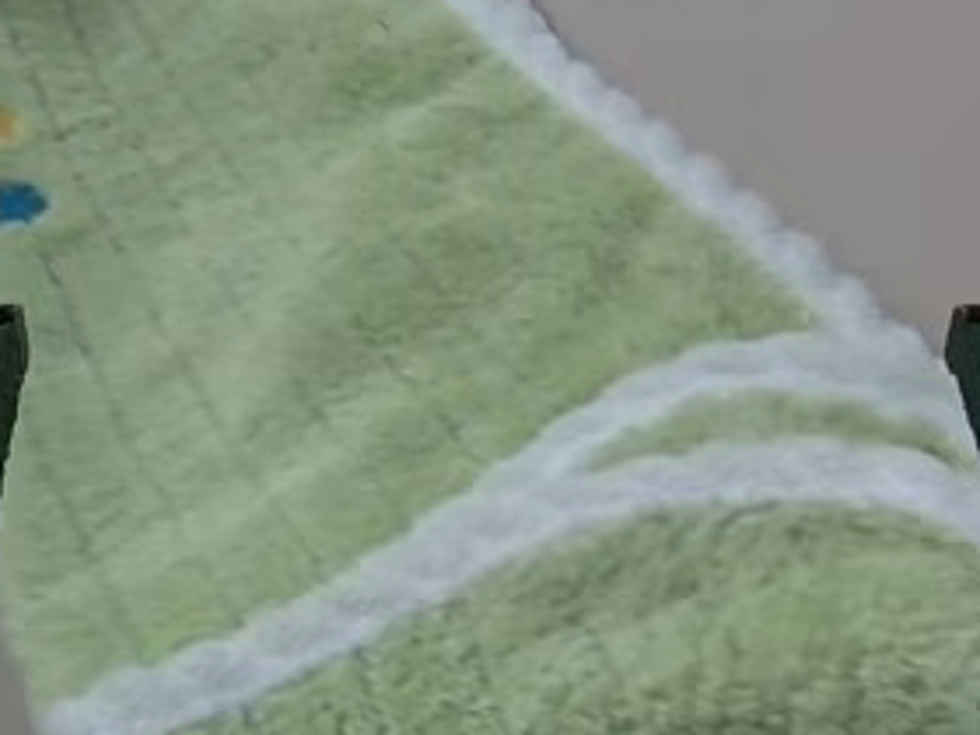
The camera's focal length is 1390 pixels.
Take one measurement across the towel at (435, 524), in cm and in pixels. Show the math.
Real size ~ 12.4 cm
Edge pixels: (33, 691), (906, 329)
Size in the image = sqrt((906 - 33)**2 + (691 - 329)**2) = 945 px
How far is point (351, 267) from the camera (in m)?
0.216
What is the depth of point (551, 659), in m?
0.154
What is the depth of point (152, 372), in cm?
21.5
